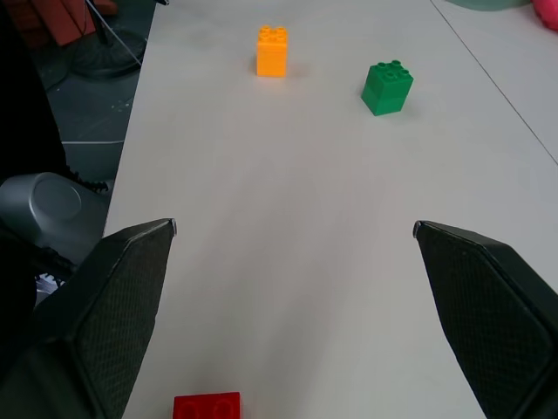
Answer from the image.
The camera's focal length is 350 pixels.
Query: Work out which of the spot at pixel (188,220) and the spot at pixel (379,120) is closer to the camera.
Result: spot at pixel (188,220)
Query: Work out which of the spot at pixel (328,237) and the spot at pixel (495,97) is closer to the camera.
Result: spot at pixel (328,237)
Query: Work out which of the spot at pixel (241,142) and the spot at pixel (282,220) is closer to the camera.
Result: spot at pixel (282,220)
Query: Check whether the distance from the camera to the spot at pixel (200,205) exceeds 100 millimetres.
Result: Yes.
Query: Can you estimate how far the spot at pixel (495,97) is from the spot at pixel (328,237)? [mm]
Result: 269
